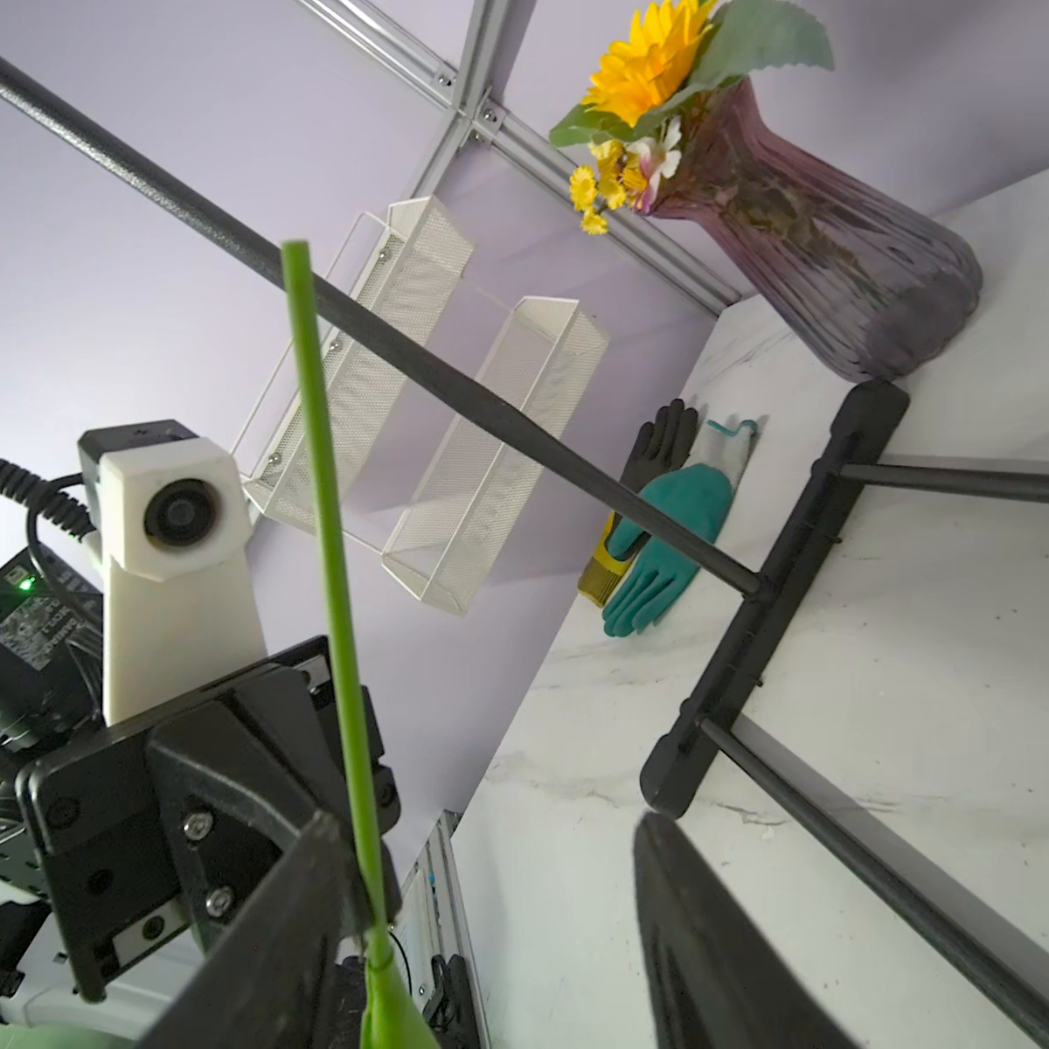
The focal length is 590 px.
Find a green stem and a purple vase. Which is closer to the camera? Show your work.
Green stem: at (296, 256), depth ~ 10.4 cm
Purple vase: at (868, 274), depth ~ 37.9 cm
Depths: 10.4 < 37.9
Closer: green stem
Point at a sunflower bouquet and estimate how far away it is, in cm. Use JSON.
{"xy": [693, 49], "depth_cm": 30.5}
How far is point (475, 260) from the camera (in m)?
0.721
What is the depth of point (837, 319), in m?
0.401
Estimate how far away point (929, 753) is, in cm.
28.1
